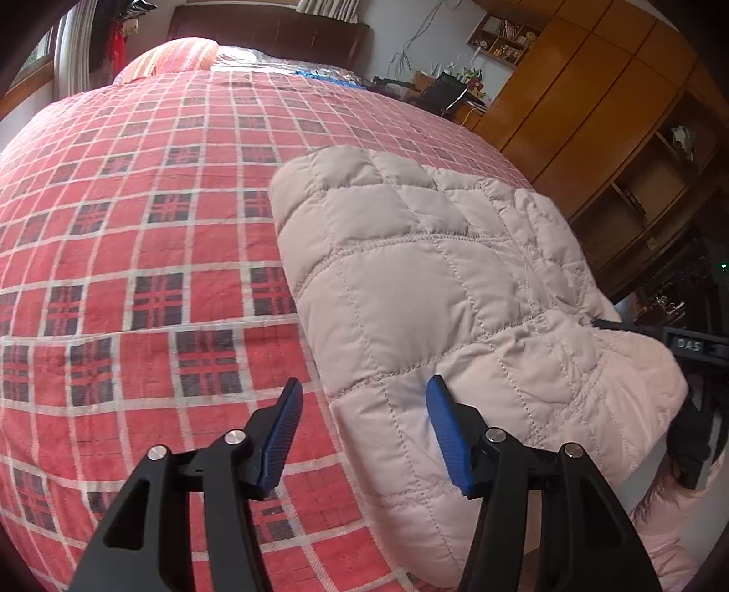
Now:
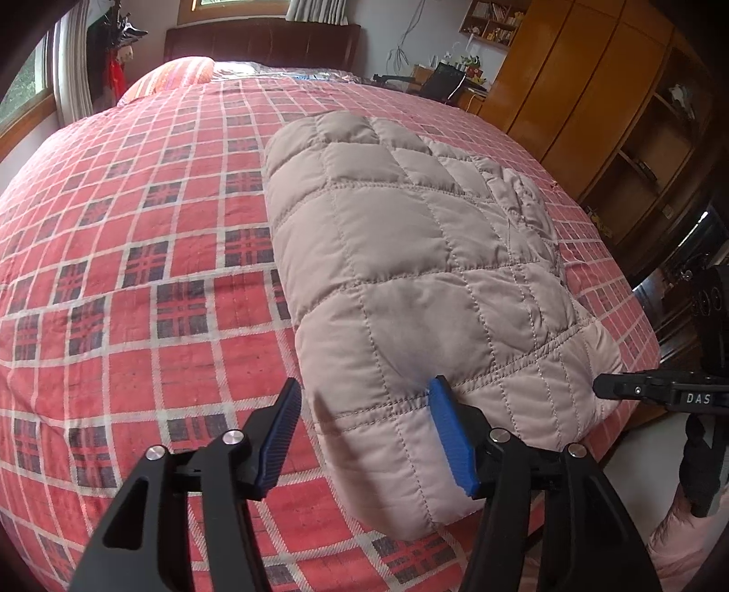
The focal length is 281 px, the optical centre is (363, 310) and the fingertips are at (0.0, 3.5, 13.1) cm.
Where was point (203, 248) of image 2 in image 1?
[226, 288]
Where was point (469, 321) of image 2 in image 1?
[500, 389]
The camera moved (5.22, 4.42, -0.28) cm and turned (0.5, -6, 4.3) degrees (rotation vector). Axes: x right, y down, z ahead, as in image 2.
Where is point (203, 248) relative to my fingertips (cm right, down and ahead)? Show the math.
In image 1: (226, 288)
Lens distortion: too large to triangulate
Depth ≈ 20.5 cm
Right of the camera ≈ -13.6 cm
Down from the camera ≈ -5.3 cm
From the fingertips = (right, down, depth) - fingertips = (-13.6, -5.3, 20.5) - (0.0, 3.5, 13.1) = (-13.6, -8.8, 7.4) cm
Between the fingers? no
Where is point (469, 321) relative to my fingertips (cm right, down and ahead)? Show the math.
In image 1: (500, 389)
Lens distortion: too large to triangulate
Depth ≈ 13.2 cm
Right of the camera ≈ 5.2 cm
Down from the camera ≈ 0.5 cm
From the fingertips = (right, down, depth) - fingertips = (5.2, 0.5, 13.2) - (0.0, 3.5, 13.1) = (5.2, -3.0, 0.1) cm
Between the fingers? no
